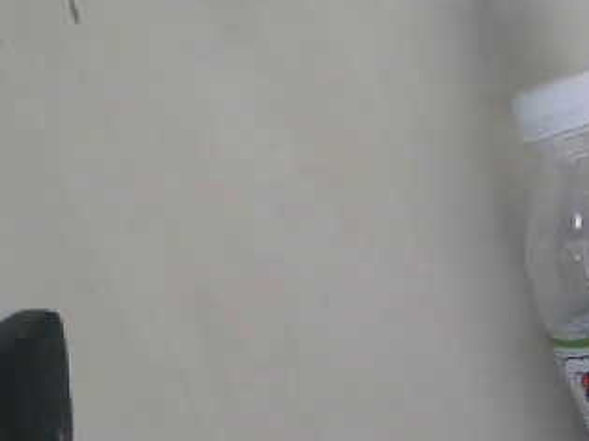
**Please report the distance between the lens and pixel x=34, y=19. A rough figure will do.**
15 inches

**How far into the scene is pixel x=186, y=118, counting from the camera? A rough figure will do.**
14 inches

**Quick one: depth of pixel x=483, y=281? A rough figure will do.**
14 inches

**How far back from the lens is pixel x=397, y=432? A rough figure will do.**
14 inches

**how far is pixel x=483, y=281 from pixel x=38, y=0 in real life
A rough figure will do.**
8 inches

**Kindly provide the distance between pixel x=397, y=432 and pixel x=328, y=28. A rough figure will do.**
6 inches

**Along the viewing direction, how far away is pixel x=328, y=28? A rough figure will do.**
14 inches

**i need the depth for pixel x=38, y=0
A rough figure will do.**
15 inches

